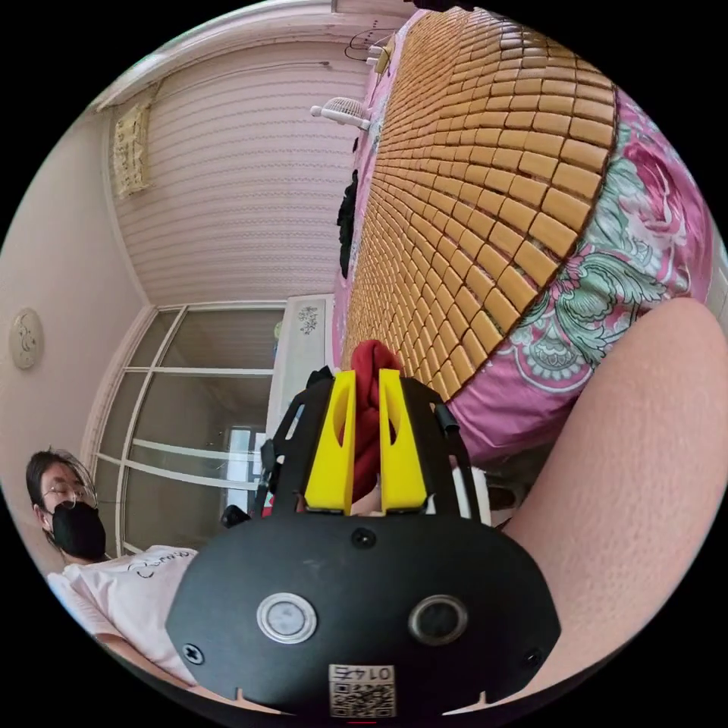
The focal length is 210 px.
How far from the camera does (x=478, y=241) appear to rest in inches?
7.02

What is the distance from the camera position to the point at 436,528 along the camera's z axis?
45 millimetres

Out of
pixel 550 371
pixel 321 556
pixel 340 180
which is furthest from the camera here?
pixel 340 180

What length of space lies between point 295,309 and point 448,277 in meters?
2.154

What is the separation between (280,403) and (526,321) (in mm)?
1686

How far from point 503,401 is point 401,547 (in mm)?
179

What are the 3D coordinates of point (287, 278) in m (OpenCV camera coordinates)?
(-0.823, -0.980, 2.050)

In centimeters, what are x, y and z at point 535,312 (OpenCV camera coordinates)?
(13.4, -4.6, 13.0)

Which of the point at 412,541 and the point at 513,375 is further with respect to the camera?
the point at 513,375

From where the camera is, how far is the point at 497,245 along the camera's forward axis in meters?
0.154

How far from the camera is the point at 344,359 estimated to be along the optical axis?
1.338 meters

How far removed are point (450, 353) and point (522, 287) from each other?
11.9cm

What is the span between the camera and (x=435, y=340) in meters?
0.278

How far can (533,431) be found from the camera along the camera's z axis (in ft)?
0.529

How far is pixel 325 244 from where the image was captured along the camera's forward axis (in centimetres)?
182.0

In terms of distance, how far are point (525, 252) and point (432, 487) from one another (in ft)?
0.599

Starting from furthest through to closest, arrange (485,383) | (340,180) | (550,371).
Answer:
(340,180), (485,383), (550,371)

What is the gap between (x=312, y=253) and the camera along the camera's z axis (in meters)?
1.881

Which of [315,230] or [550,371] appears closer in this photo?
[550,371]

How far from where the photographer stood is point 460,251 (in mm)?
210

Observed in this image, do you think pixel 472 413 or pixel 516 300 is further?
pixel 472 413

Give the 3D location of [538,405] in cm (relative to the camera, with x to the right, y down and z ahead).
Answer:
(14.7, 2.9, 14.4)

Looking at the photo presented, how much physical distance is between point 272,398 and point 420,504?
1.737m
